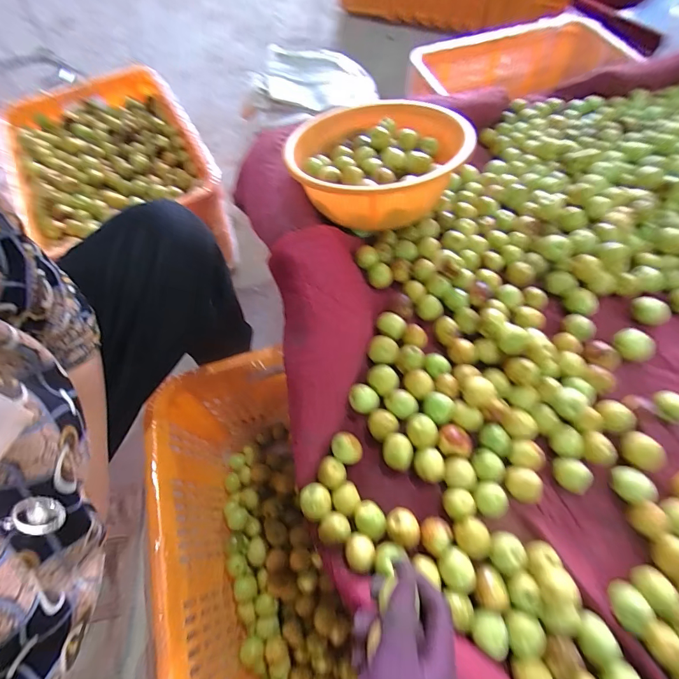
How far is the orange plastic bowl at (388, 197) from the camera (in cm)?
56.2
